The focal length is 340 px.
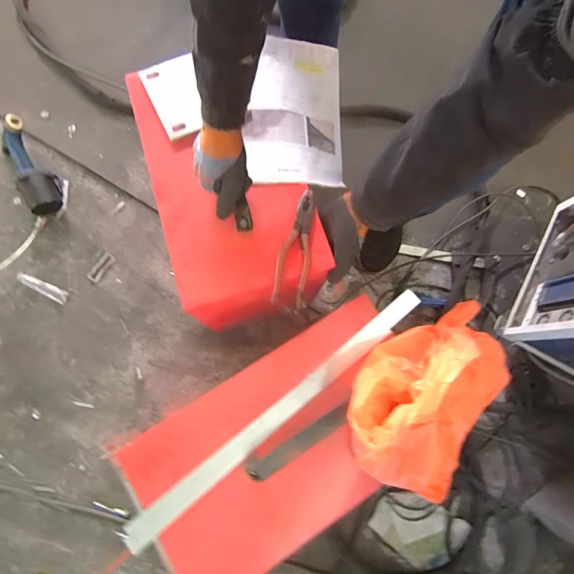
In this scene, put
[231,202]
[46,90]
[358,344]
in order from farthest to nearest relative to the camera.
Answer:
[46,90], [358,344], [231,202]

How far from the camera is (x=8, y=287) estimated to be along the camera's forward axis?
883 mm

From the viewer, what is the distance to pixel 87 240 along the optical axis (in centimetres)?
92.4

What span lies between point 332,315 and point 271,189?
9.21 inches

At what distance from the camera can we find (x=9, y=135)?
838mm

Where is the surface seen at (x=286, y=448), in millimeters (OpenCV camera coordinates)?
(0, 221, 465)

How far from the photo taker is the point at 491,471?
0.828m

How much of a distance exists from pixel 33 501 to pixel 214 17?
103.2 centimetres

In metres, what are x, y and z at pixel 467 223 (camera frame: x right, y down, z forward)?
(0.506, -0.177, 0.955)

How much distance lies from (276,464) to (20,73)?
4.472ft

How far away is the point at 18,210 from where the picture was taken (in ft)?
3.018

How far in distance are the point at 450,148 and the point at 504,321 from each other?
59.3 centimetres

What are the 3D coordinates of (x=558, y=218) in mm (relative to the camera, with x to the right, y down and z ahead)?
(688, -174, 862)

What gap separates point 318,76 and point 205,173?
0.342m

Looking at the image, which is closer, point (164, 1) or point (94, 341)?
point (94, 341)

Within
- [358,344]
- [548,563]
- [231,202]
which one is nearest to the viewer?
[231,202]

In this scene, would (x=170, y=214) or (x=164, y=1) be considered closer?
(x=170, y=214)

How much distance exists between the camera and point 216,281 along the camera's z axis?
0.525 metres

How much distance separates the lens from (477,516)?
2.594 feet

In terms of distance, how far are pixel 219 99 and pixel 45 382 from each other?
822 mm

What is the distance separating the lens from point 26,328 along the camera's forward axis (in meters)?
0.868

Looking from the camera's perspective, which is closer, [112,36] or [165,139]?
[165,139]

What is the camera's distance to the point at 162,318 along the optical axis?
87.2 cm
